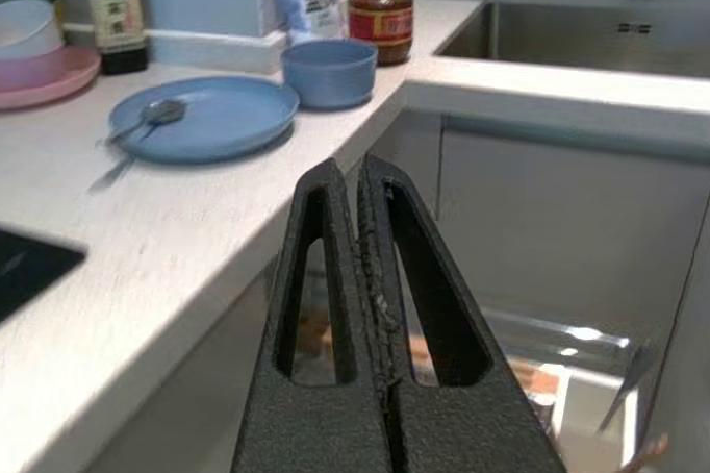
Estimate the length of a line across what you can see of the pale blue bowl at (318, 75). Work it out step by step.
Real size ≈ 10.2 cm
Edges: (284, 75), (374, 75)
Apparent size = 374 − 284 = 90 px
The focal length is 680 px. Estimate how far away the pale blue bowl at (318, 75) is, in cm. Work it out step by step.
Distance from the camera = focal length × real size / apparent size = 680 × 10.2 / 90 = 77.1 cm
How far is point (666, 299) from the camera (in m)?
0.862
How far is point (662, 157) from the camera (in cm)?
77.5
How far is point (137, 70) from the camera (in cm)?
95.6
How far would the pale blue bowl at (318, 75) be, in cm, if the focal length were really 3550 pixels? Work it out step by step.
Distance from the camera = focal length × real size / apparent size = 3550 × 10.2 / 90 = 402.3 cm
